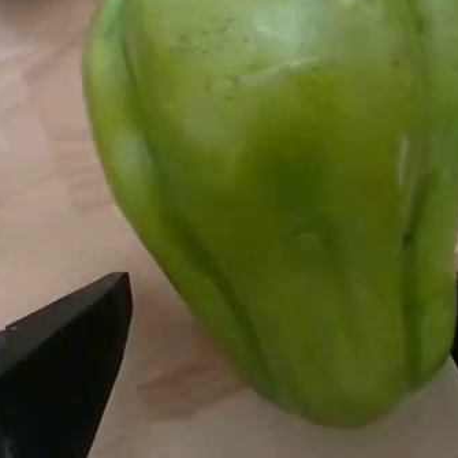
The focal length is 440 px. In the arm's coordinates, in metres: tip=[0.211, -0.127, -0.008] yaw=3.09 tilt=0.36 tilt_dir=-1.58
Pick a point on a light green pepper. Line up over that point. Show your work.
Light green pepper: at (290, 171)
Going straight down, the gripper lands at: (279, 293)
Error right in the image ≈ -0.002 m
Error up in the image ≈ 0.025 m
Image right, in the arm's axes = (cos(yaw), sin(yaw)) = (cos(3.09), sin(3.09)) = (-0.999, 0.052)
Image up, in the arm's axes = (-sin(yaw), cos(yaw)) = (-0.052, -0.999)
Move = error right * image right + error up * image up = -0.002 * (-0.999, 0.052) + 0.025 * (-0.052, -0.999) = (0.001, -0.025) m
Target = tip + move = (0.211, -0.127) + (0.001, -0.025) = (0.212, -0.152) m
Distance to move = sqrt(0.001^2 + (-0.025)^2) = 0.025 m
Lined up before moving (within 0.02 m)? 0.025 >= 0.02, so no
